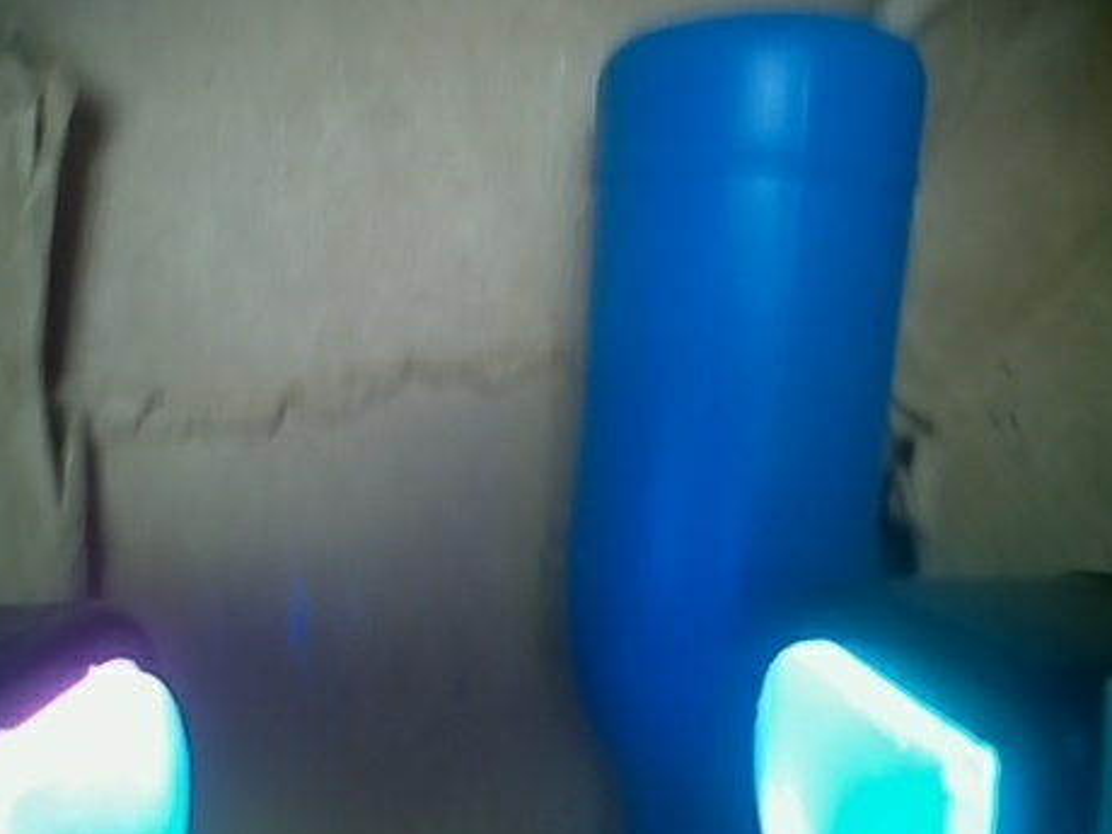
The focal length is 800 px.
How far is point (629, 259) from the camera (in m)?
0.09
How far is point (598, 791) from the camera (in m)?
0.10
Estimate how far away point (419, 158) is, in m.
0.10
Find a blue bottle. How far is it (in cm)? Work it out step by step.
Pixel: (757, 153)
Endpoints: (579, 469), (878, 488)
Span in the image = √((878 - 579)² + (488 - 469)²) = 300 px
True span ≈ 3.2 cm
Depth = focal length × true span / span in the image = 800 × 3.2 / 300 = 8.5 cm
